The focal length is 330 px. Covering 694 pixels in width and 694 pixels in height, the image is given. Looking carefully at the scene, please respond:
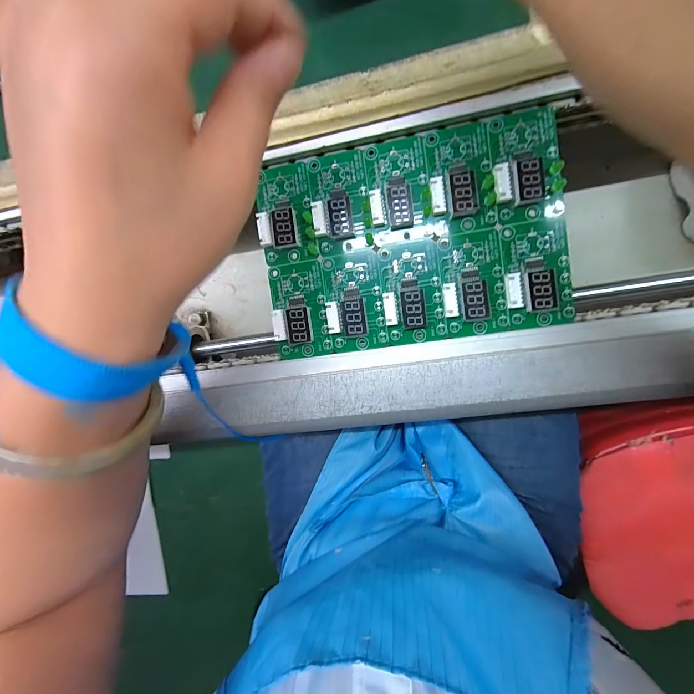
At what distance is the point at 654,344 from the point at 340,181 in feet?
0.66

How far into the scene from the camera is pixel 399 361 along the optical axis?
207 mm

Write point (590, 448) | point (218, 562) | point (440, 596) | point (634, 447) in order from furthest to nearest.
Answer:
point (218, 562) > point (590, 448) > point (634, 447) > point (440, 596)

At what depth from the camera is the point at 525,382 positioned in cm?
19.2

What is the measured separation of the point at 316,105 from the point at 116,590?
330 millimetres

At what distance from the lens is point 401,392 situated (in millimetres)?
203

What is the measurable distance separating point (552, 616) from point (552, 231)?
8.95 inches

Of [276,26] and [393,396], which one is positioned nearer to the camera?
[276,26]

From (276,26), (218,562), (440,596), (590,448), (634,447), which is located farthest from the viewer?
(218,562)

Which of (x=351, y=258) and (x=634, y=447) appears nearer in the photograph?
(x=351, y=258)

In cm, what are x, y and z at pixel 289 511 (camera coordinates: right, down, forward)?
(-7.0, 20.1, 40.3)

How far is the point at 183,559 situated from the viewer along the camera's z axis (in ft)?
3.85

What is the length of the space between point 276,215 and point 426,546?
0.814ft

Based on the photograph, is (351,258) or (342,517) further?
(342,517)

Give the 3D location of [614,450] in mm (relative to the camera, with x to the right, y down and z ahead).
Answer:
(406, 158, 503)

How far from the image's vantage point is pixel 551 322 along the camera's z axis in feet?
0.65

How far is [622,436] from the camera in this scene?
0.49 metres

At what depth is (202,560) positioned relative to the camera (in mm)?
1146

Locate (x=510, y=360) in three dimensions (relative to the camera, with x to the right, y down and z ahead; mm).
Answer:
(95, 8, 193)

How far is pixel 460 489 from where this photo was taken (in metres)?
0.35

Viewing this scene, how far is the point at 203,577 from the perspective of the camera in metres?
1.14

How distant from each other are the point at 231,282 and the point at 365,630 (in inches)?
11.77

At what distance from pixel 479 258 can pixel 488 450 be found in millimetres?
244
